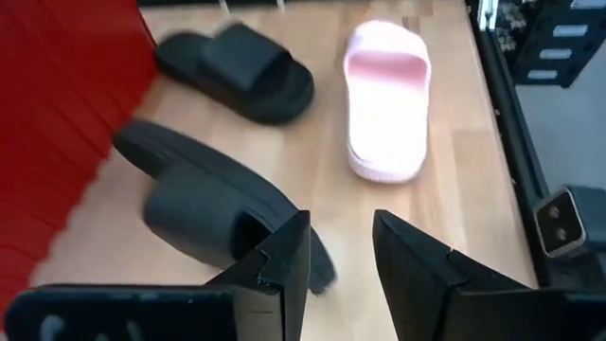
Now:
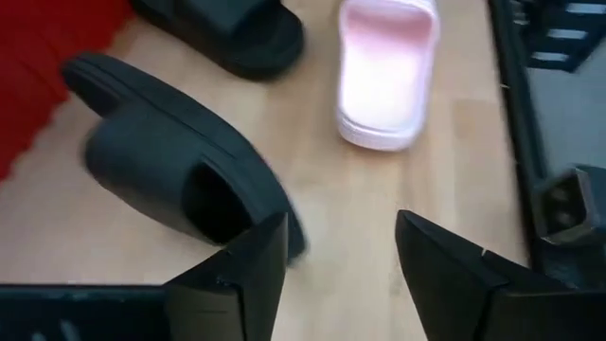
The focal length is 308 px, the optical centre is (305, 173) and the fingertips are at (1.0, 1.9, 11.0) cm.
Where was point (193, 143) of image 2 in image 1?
[234, 195]
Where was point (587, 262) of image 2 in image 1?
[587, 276]
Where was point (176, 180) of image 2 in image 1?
[223, 228]
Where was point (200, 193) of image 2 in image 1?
[242, 237]
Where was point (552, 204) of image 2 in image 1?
[550, 221]
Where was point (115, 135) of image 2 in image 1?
[168, 194]
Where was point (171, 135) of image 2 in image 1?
[214, 190]
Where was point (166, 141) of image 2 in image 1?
[211, 195]
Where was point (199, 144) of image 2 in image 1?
[238, 196]
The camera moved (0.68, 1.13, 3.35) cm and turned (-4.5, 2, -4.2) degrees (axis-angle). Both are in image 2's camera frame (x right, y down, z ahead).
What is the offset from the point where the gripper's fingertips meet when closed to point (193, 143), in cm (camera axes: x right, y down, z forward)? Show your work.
Match in image 1: (234, 195)
Lens distortion: small
Corrected for the turn = (234, 195) rotated by (4.5, -2, 4.2) degrees = (222, 165)
Disparity in x = 222 - 193 = 29 px
Pixels from centre = 222 - 305 = -83 px
Depth = (focal length * move right - pixels from centre * move ahead) / disparity = (308 * 0.68 - (-83) * 3.35) / 29 = (209.44 - (-278.05)) / 29 = 487.49 / 29 = 16.8 cm
Right of the camera = (x - centre x) * depth / focal length = (193 - 305) * 16.8 / 308 = -6.1 cm
Down from the camera = (y - centre y) * depth / focal length = (143 - 173) * 16.8 / 308 = -1.6 cm
Offset = (right, down, depth) - fingertips = (-6.1, -1.6, 16.8) - (1.0, 1.9, 11.0) = (-7.1, -3.5, 5.8) cm
Between the fingers? no
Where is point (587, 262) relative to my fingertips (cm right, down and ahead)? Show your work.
Match in image 1: (587, 276)
Lens distortion: small
Corrected for the turn = (587, 276) rotated by (4.5, -2, 4.2) degrees = (554, 266)
Disparity in x = 554 - 587 = -33 px
Pixels from centre = 554 - 305 = 249 px
Depth = (focal length * move right - pixels from centre * move ahead) / disparity = (308 * 0.68 - 249 * 3.35) / (-33) = (209.44 - 834.15) / (-33) = -624.71 / (-33) = 18.9 cm
Right of the camera ≈ 17.5 cm
Down from the camera ≈ 5.6 cm
Offset = (right, down, depth) - fingertips = (17.5, 5.6, 18.9) - (1.0, 1.9, 11.0) = (16.5, 3.7, 7.9) cm
Between the fingers? no
